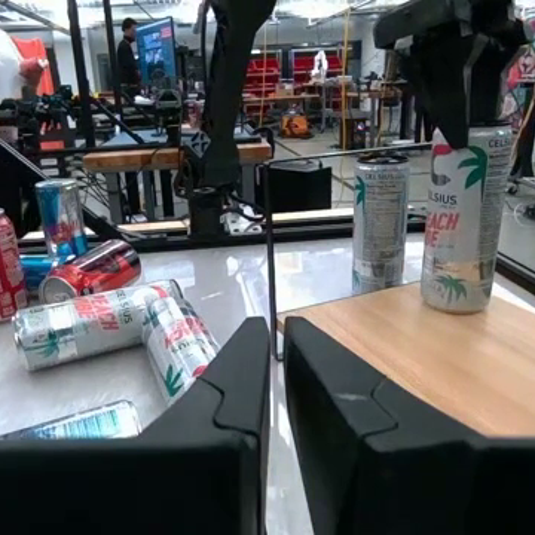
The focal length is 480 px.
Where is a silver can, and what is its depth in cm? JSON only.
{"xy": [180, 342], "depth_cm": 36.3}
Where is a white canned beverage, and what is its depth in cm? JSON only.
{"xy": [467, 170], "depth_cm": 36.9}
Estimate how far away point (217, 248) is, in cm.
74.8
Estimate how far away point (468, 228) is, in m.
0.384
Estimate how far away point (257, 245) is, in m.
0.739
